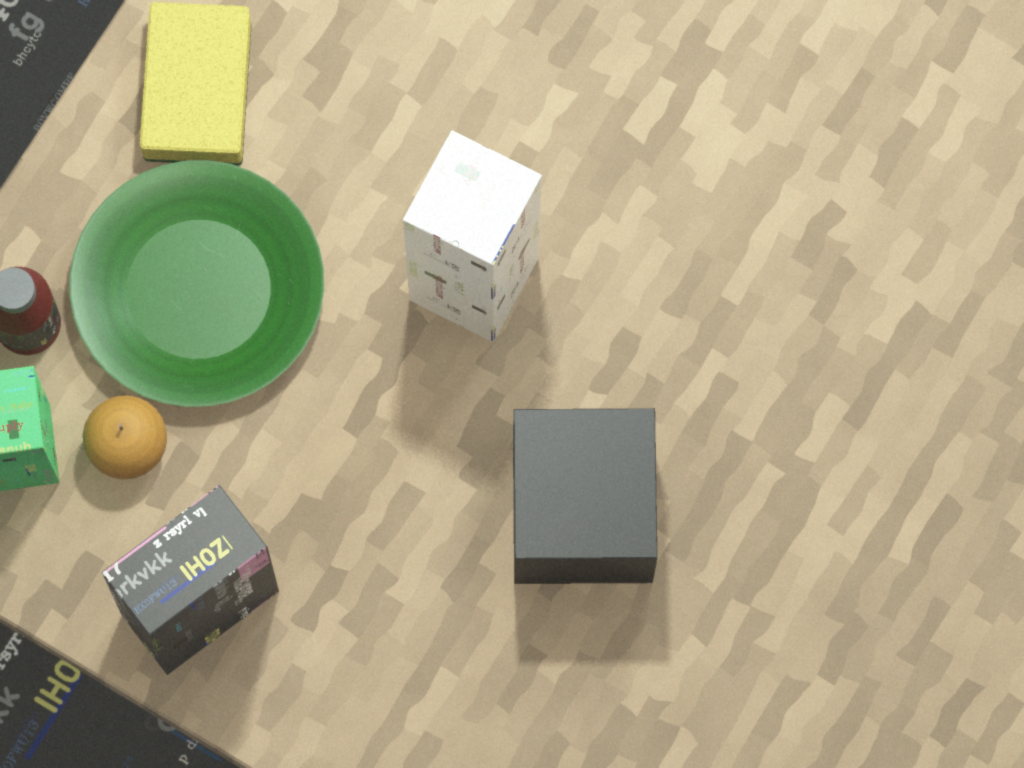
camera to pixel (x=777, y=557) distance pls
Pixel (x=777, y=557) has a depth from the camera of 3.02 m.
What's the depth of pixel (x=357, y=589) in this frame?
Pixel (x=357, y=589) sits 3.01 m from the camera.
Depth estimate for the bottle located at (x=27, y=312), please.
The z-distance from the camera to the bottle located at (x=27, y=312) is 2.97 m.
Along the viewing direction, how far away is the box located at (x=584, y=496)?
Looking through the camera, the box located at (x=584, y=496) is about 2.93 m away.
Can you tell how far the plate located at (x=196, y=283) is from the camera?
In camera coordinates, the plate located at (x=196, y=283) has a depth of 3.06 m.
